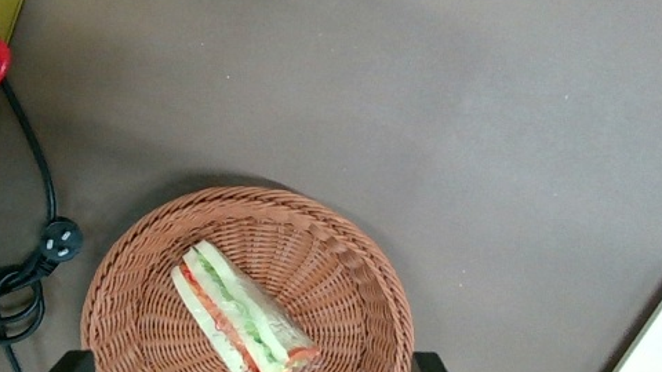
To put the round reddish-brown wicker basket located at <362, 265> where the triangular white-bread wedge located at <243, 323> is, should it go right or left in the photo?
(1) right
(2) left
(2)
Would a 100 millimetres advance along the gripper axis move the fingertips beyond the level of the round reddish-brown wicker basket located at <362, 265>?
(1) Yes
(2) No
(2)
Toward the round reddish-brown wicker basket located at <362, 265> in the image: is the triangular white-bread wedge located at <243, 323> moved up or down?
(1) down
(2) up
(2)
